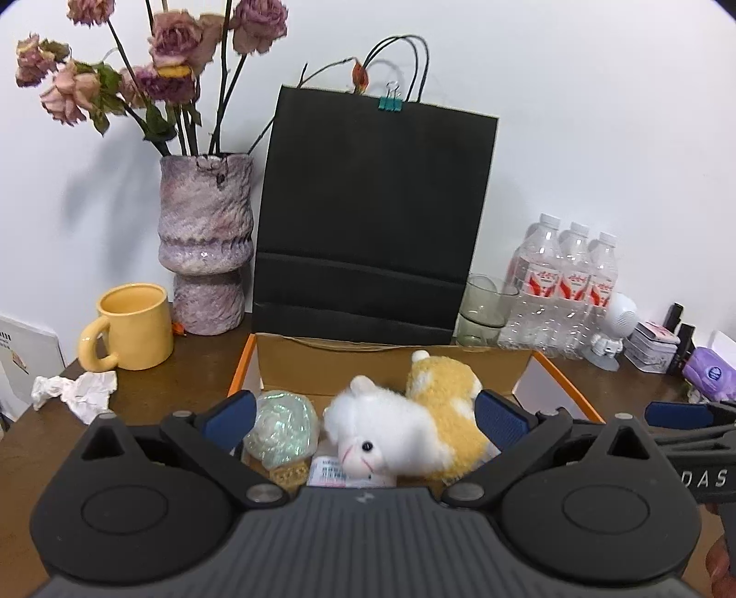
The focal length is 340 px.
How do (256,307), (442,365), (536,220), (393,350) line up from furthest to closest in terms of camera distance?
1. (536,220)
2. (256,307)
3. (393,350)
4. (442,365)

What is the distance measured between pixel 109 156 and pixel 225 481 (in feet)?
2.067

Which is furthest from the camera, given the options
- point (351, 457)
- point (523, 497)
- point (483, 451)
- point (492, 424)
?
point (483, 451)

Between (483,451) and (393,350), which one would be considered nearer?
(483,451)

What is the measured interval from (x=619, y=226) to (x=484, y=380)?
397 mm

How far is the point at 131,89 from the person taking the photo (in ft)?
0.948

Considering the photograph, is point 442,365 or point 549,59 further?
point 549,59

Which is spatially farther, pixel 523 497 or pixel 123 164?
pixel 123 164

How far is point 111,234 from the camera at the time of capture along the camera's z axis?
19.06 inches

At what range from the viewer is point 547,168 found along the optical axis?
44.6 cm

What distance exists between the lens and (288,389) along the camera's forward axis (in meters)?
0.357

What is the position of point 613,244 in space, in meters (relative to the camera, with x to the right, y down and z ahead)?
(0.411, -0.105, 0.455)

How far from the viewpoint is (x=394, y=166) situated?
0.355 m

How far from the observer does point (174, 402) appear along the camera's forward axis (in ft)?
1.024

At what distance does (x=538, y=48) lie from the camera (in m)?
0.361

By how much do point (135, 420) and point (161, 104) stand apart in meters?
0.376

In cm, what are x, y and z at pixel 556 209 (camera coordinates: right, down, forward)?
(30.5, -15.7, 47.3)

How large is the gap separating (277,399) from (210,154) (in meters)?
0.284

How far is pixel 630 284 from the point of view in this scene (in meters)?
0.522

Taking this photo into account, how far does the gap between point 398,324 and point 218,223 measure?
0.251 meters

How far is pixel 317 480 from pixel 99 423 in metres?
0.173

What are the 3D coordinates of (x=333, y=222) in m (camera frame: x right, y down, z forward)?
(-0.037, -0.096, 0.380)

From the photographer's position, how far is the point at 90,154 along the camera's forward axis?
0.423 m
